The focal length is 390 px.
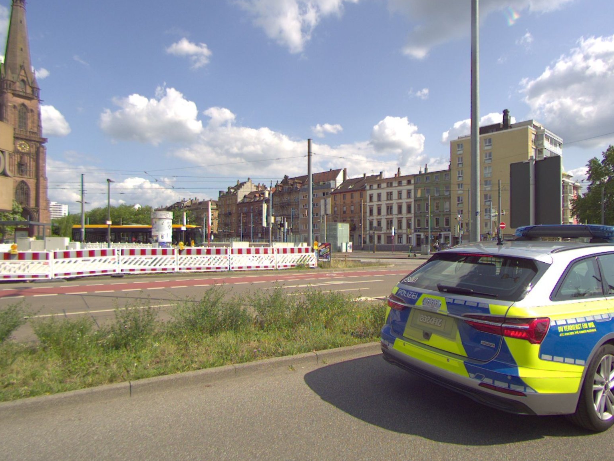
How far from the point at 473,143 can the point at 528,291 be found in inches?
234

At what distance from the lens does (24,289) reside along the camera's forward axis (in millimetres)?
10936

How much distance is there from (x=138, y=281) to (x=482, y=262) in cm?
1184

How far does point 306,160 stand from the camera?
23.0 m

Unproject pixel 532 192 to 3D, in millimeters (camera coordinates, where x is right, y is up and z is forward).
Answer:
(5402, 868, 9337)

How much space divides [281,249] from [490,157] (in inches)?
2852

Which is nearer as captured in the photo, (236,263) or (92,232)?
(236,263)

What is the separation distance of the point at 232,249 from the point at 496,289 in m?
14.6

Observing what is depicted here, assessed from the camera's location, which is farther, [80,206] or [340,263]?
[80,206]

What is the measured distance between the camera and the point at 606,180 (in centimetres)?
7044

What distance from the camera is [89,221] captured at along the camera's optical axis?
37.6 metres

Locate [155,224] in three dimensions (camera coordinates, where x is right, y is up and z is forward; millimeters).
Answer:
(-8021, 299, 21089)

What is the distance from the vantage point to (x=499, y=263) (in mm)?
3404

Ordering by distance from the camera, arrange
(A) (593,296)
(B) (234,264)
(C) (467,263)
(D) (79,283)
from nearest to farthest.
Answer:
(A) (593,296)
(C) (467,263)
(D) (79,283)
(B) (234,264)

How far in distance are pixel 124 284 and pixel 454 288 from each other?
1121cm

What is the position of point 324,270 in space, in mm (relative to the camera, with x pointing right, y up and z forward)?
(768, -1671, 17066)

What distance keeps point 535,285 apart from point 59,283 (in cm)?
1317

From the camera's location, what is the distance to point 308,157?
2295 cm

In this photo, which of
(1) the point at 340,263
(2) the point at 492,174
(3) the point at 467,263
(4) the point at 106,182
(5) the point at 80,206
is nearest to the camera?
(3) the point at 467,263

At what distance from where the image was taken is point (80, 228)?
35.2 metres

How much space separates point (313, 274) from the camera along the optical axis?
51.3ft

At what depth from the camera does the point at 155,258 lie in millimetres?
21051

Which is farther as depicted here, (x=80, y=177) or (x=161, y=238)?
(x=80, y=177)
